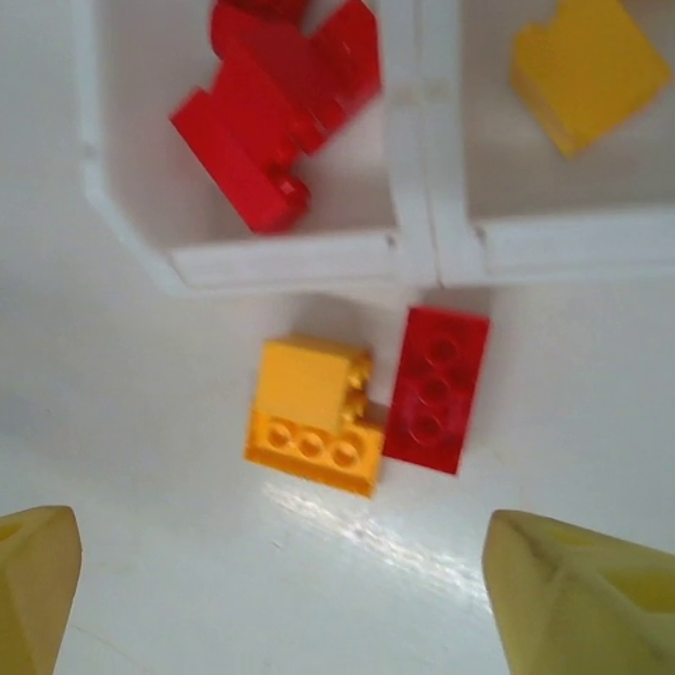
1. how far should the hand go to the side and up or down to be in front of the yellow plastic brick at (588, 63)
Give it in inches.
3.9 to the right / 2.8 up
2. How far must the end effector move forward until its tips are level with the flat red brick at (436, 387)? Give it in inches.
4.7
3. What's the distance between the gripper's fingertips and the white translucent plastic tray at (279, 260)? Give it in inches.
5.5
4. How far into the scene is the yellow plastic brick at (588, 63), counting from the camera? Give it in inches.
6.9
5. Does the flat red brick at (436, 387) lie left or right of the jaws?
right
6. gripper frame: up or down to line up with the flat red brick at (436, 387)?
down
